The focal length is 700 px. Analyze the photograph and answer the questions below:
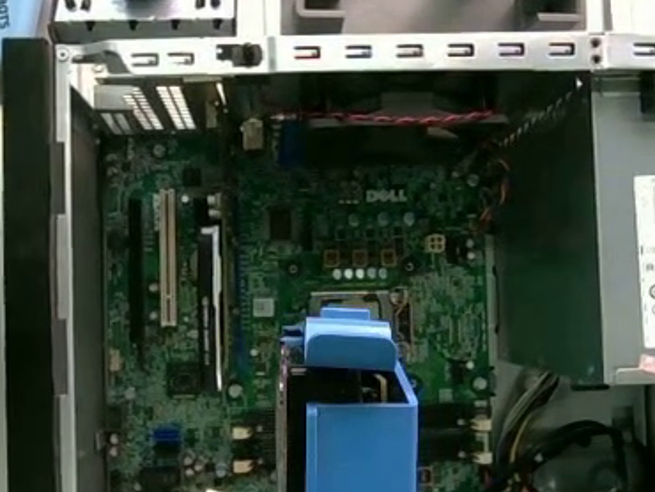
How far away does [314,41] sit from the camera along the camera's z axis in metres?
0.302

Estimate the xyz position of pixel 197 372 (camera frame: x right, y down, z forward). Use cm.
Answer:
(-8.2, 8.0, 43.6)

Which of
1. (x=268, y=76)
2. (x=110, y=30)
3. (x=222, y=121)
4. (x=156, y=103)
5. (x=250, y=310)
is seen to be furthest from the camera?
(x=250, y=310)

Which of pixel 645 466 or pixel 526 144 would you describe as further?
pixel 645 466

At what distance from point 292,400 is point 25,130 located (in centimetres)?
21.4

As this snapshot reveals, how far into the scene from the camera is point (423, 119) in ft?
1.020

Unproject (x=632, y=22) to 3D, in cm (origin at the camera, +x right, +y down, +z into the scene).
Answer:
(21.0, -15.4, 50.0)

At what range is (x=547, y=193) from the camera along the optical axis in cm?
37.9

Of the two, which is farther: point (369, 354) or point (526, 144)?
point (526, 144)

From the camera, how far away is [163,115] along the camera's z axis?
408mm

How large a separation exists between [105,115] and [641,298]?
0.947 feet

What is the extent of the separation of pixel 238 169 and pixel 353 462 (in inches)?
13.71

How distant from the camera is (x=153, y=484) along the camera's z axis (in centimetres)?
40.2

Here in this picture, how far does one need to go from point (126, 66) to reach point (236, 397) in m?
0.222

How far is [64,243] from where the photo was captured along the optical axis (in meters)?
0.290

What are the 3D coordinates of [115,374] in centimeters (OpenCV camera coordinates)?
(-13.3, 8.1, 43.0)

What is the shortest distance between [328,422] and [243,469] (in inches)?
12.54

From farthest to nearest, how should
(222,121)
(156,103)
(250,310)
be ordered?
1. (250,310)
2. (222,121)
3. (156,103)

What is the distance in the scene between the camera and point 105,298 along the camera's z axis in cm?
43.4

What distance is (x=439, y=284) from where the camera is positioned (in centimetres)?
45.3

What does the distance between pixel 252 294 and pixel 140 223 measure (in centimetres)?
8.3

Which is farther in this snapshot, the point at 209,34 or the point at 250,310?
the point at 250,310

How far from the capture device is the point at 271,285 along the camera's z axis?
0.445m
